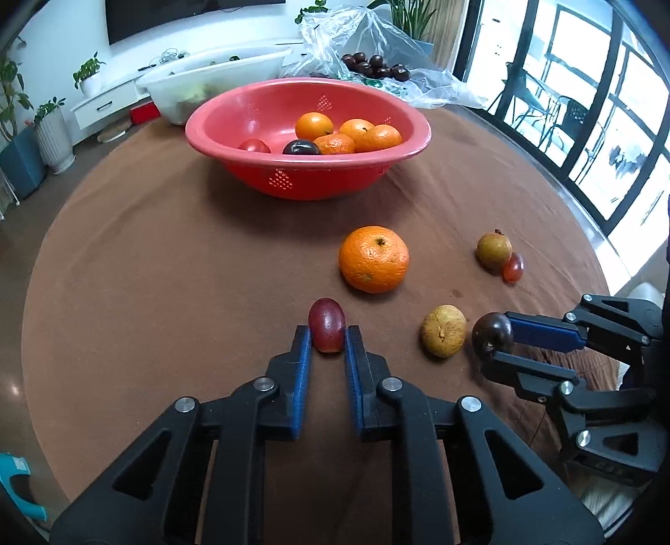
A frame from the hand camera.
brown tablecloth position in the image:
column 168, row 272
point-to-point distance the point at column 303, row 174–the red grape @ column 327, row 323:
3.4 in.
the point at column 203, row 143 / the red bowl @ column 307, row 180 distance:
2.9 in.
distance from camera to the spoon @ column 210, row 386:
No spoon visible.
nearer item, the orange @ column 373, row 258 vs the point at column 320, row 192:
The orange @ column 373, row 258.
